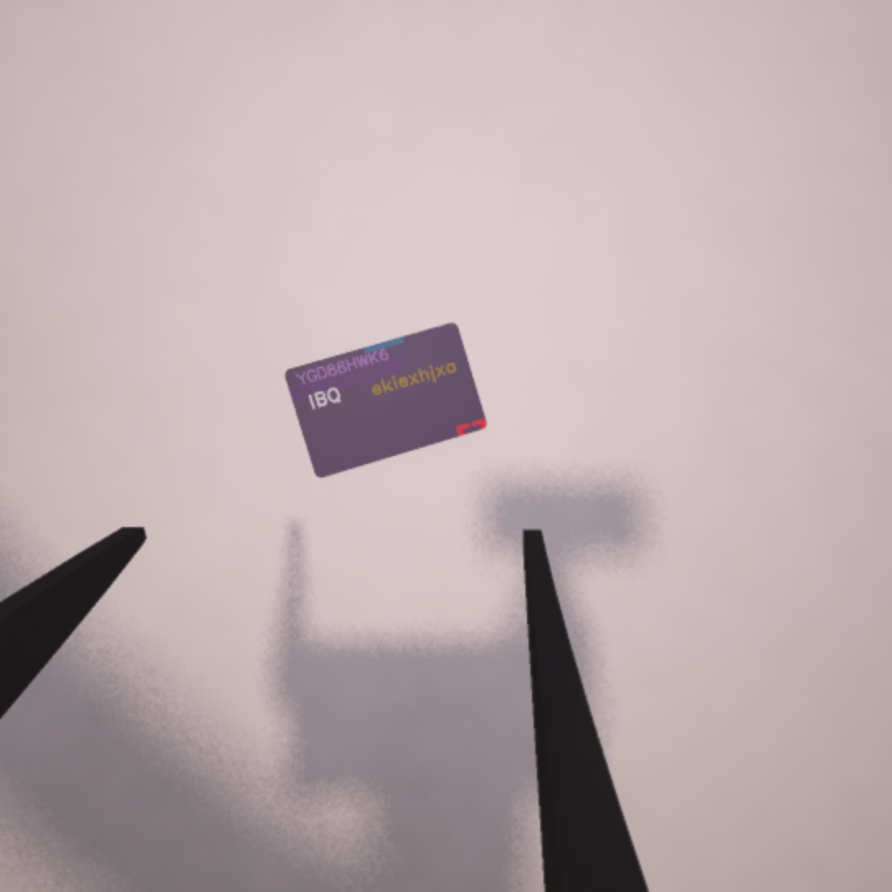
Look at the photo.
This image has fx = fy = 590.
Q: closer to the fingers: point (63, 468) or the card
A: The card
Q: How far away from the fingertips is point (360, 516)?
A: 0.128m
